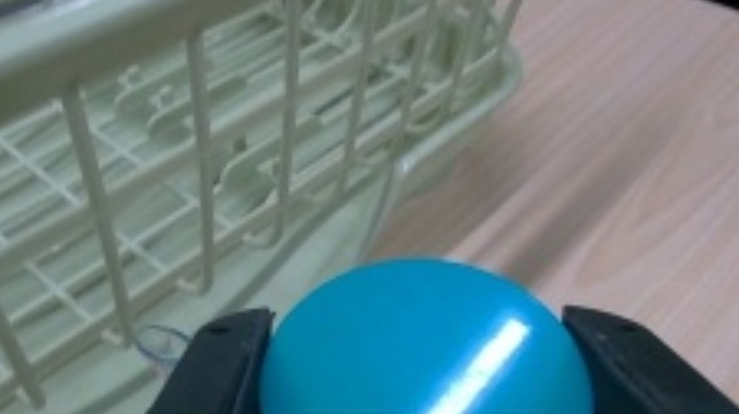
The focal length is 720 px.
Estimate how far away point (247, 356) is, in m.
0.086
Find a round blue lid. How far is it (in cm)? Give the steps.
Location: (425, 392)
Edges: (264, 404), (592, 404)
Apparent span = 592 - 264 = 328 px
Actual span ≈ 3.7 cm
Distance from the camera = focal length * actual span / apparent span = 720 * 3.7 / 328 = 8.1 cm
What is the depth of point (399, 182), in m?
0.261
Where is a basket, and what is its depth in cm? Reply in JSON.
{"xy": [123, 139], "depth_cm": 29.9}
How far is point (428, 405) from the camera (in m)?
0.078
